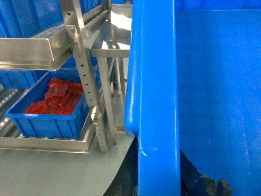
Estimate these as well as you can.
Please report the distance between the lens and the surface at 38,14. Measure in cm.
58.9 cm

Which is nearer to the camera, would you say: the surface at 256,122 or the metal shelf rack at 85,72?
the surface at 256,122

what is distance of the surface at 62,129 to the camera
Measure in cm.
86.4 cm

What's the camera depth reading for the surface at 176,105, in cm?
6.7 cm

